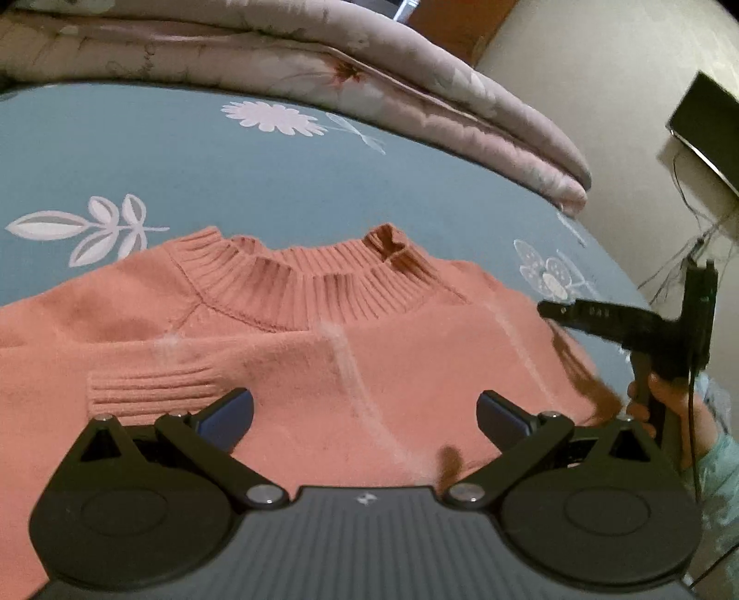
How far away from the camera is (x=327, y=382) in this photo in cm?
15.4

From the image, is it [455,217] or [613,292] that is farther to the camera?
[613,292]

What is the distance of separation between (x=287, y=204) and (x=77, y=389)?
0.708 feet

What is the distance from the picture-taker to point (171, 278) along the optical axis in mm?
162

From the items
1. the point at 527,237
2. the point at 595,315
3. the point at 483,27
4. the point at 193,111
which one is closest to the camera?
the point at 595,315

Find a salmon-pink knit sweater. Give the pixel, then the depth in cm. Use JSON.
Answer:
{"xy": [324, 360], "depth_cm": 16.0}

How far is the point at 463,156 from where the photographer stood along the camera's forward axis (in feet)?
2.18

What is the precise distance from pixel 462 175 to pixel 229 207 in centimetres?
45.7

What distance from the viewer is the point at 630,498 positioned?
44 millimetres

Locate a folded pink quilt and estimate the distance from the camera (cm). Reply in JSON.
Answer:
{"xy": [324, 60], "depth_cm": 42.8}

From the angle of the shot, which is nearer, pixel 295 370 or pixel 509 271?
pixel 295 370

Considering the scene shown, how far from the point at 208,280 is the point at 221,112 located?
0.986 ft

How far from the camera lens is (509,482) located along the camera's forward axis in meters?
0.06

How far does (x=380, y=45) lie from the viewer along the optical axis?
437mm

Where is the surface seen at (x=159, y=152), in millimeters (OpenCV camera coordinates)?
(-185, -143, 245)

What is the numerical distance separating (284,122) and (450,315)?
0.34m

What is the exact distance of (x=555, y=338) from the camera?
275 millimetres

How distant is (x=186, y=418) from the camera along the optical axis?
9.1cm

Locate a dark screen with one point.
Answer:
[707,120]

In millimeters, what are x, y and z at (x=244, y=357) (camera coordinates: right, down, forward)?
(-53, 20, 144)
